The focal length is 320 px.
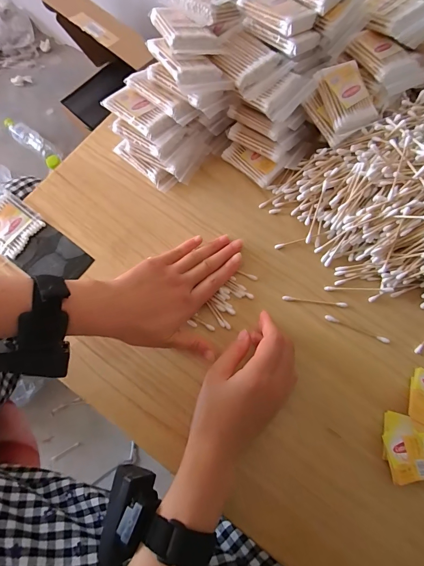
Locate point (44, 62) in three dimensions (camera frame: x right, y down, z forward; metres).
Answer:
(-0.617, -0.812, 1.195)

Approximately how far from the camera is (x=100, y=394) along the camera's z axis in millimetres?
347

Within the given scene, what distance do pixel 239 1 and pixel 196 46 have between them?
69 mm

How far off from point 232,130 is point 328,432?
0.358 metres

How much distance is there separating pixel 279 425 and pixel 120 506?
0.163 m

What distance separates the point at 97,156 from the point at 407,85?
0.386m

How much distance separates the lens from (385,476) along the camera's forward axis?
1.041 feet

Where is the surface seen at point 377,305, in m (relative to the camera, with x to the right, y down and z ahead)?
(0.186, 0.026, 0.364)

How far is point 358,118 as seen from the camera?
0.361 m

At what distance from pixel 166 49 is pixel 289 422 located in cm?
42.0

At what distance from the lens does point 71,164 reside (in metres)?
0.428

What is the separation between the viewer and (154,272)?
34.0cm

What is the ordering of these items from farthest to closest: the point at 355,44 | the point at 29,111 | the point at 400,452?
the point at 29,111, the point at 355,44, the point at 400,452

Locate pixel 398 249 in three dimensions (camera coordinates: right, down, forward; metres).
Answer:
(0.203, -0.037, 0.352)

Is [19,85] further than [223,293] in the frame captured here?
Yes

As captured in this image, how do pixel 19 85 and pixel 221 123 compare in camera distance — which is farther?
pixel 19 85

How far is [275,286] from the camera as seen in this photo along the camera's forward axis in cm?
37.2

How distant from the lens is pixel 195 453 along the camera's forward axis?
281mm

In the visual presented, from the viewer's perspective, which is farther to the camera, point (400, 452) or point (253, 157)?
point (253, 157)

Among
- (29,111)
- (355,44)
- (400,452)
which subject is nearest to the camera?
(400,452)

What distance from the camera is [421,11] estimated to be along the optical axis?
354 millimetres

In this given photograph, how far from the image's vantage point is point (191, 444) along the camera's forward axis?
0.286m

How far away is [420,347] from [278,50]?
359 mm
